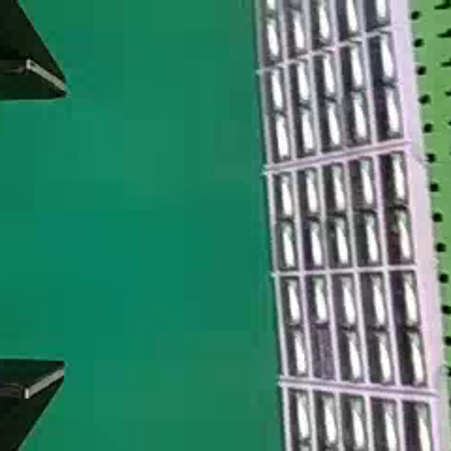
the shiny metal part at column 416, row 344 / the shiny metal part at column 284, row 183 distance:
11.7 inches
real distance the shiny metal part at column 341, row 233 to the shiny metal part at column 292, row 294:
4.8 inches
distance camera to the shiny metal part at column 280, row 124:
25.2 inches
